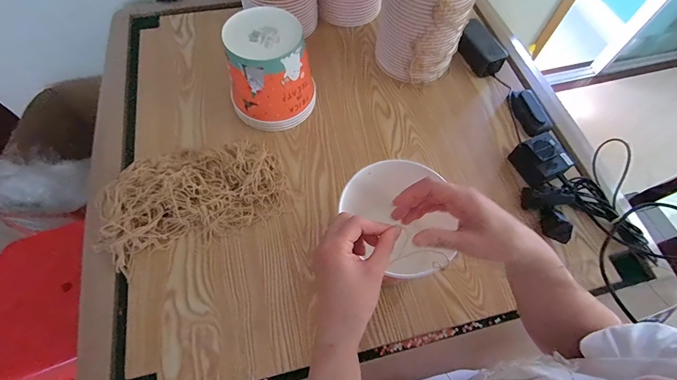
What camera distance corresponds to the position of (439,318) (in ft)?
1.67

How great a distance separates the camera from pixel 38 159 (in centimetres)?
88.1

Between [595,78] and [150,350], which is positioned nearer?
[150,350]

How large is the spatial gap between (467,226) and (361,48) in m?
0.57

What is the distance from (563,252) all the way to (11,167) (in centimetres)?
118.5

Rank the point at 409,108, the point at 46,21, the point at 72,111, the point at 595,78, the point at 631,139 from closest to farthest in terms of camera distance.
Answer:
the point at 409,108 → the point at 46,21 → the point at 72,111 → the point at 595,78 → the point at 631,139

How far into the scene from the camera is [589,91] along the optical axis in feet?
5.95

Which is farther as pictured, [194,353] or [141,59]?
[141,59]

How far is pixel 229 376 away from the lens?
465 mm

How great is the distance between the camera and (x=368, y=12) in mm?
746

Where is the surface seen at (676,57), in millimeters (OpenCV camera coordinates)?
(1923, -756, 1889)

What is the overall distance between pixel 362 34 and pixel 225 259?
22.95 inches

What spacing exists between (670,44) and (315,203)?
7.883 feet

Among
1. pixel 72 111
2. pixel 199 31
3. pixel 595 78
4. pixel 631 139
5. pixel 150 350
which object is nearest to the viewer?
pixel 150 350

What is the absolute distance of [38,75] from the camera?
3.100 feet

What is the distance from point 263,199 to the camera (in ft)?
1.88

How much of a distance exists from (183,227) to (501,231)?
46.4cm

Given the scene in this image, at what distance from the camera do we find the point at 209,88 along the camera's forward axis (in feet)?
2.21

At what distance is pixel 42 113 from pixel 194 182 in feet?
2.26

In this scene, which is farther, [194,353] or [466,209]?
[194,353]

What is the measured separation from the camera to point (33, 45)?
0.90 m

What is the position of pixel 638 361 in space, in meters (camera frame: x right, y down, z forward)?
(0.261, 0.149, 0.291)

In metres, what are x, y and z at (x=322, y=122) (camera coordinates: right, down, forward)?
(-0.030, -0.133, 0.663)
